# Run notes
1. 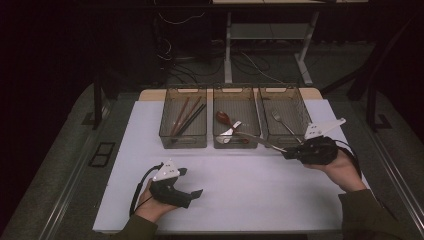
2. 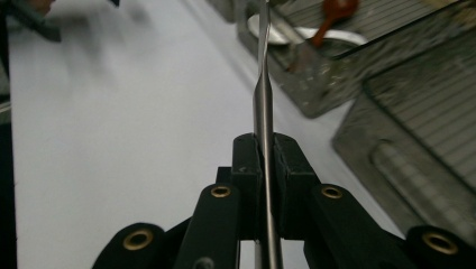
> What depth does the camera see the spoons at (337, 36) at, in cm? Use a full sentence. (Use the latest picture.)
From the lens, the spoons at (337, 36) are about 27 centimetres away.
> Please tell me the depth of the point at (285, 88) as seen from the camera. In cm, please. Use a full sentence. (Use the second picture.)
From the lens, the point at (285, 88) is about 24 centimetres away.
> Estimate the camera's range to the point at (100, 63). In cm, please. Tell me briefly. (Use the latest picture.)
The point at (100, 63) is at a depth of 29 centimetres.
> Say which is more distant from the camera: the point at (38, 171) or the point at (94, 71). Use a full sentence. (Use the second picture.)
Comparing the point at (38, 171) with the point at (94, 71), the object at greater depth is the point at (94, 71).
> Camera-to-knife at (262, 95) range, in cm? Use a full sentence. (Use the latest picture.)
Relative to the camera, the knife at (262, 95) sits at a depth of 14 centimetres.
